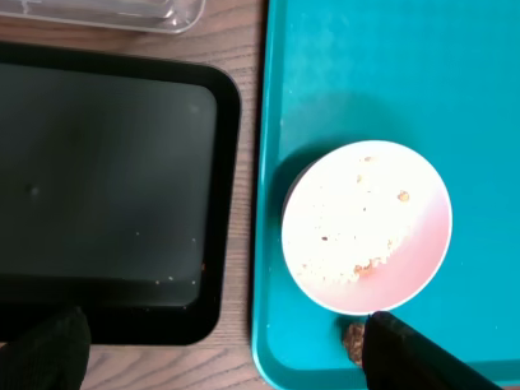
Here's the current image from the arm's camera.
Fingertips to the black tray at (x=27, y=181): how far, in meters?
Roughly 0.236 meters.
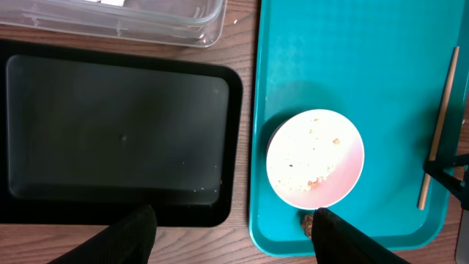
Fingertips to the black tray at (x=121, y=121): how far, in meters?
Roughly 0.235 meters.
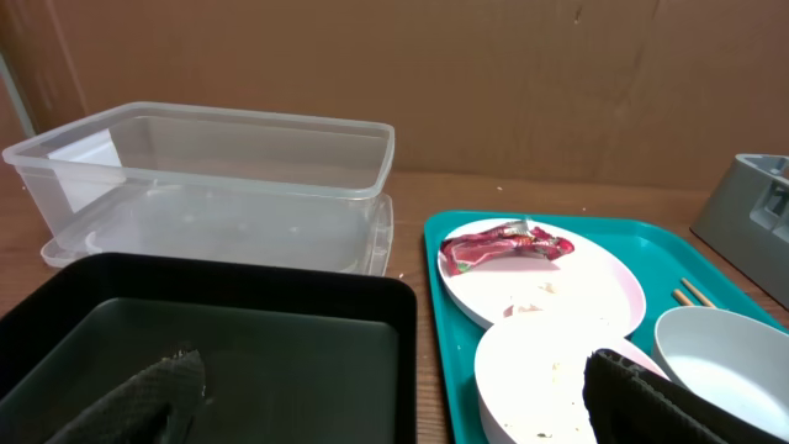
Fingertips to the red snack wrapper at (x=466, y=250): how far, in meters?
Roughly 0.288 meters.
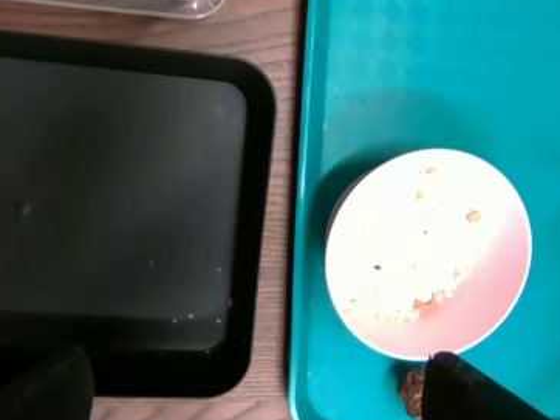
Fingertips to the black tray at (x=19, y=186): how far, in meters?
Roughly 0.235 meters.
